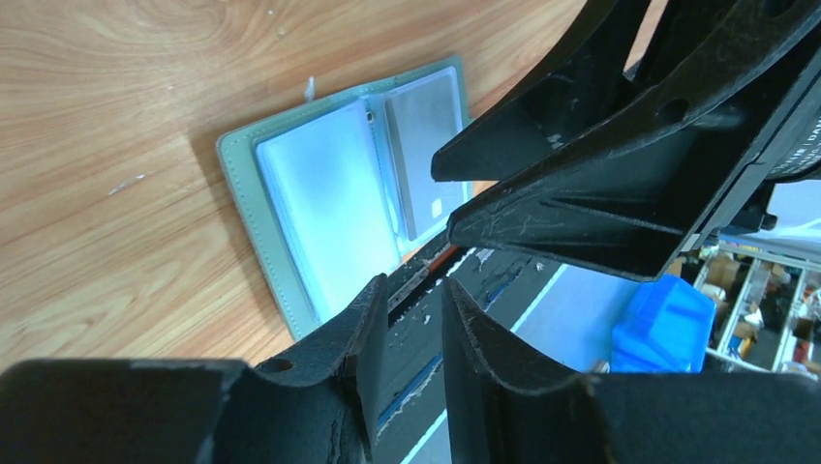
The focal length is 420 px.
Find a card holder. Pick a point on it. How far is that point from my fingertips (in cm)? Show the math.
Where the fingertips would meet: at (414, 285), depth ≈ 14.9 cm
Card holder: at (343, 203), depth ≈ 20.1 cm
Ahead = object depth - fingertip depth = 20.1 - 14.9 = 5.2 cm
Right of the fingertips ≈ -3.5 cm
Down from the fingertips ≈ -3.3 cm
Distance = √(ahead² + right² + down²) = √(5.2² + (-3.5)² + (-3.3)²) = 7.1 cm
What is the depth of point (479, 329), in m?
0.096
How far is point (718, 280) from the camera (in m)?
4.421
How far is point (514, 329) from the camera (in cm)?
40.1
